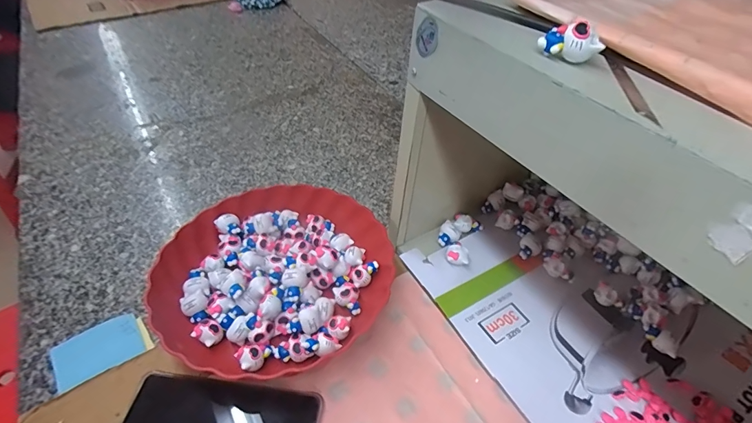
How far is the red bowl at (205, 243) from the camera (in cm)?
43.8
